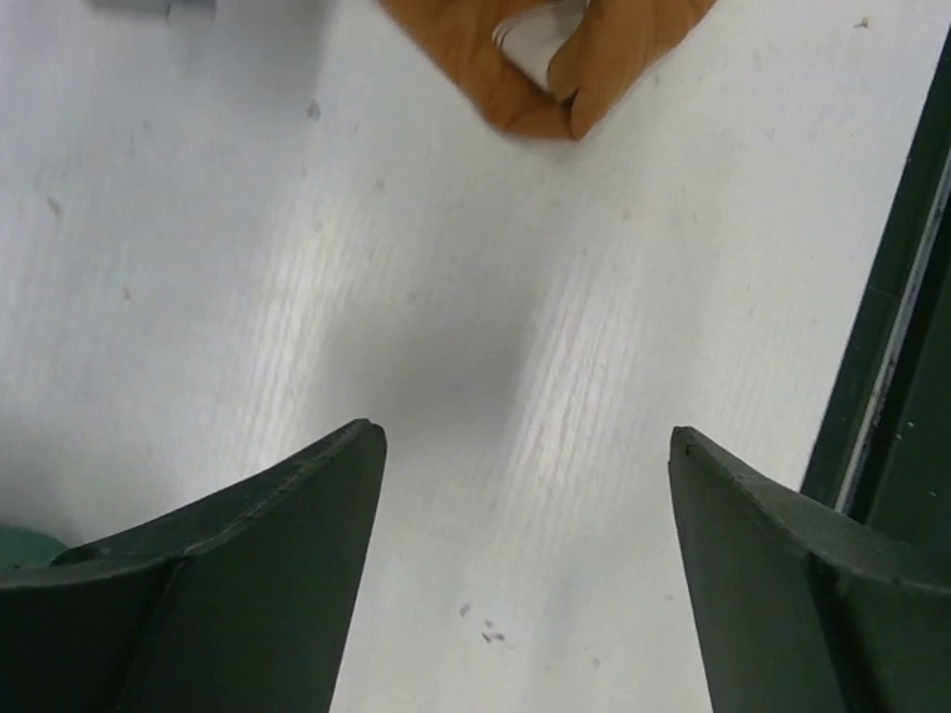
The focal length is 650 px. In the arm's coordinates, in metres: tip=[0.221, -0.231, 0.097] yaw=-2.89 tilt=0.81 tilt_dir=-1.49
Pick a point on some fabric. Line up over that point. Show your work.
Fabric: at (546, 88)
Where the gripper would land: (491, 389)
Gap right in the picture ≈ 0.017 m
Gap up in the picture ≈ 0.102 m
Picture right, in the arm's axes = (cos(yaw), sin(yaw)) = (cos(-2.89), sin(-2.89)) = (-0.969, -0.249)
Picture up, in the arm's axes = (-sin(yaw), cos(yaw)) = (0.249, -0.969)
Move = gap right * picture right + gap up * picture up = 0.017 * (-0.969, -0.249) + 0.102 * (0.249, -0.969) = (0.009, -0.103) m
New position = tip + move = (0.221, -0.231) + (0.009, -0.103) = (0.230, -0.334) m
Distance to move = sqrt(0.009^2 + (-0.103)^2) = 0.103 m
Already lined up (within 0.02 m)? 0.103 >= 0.02, so no
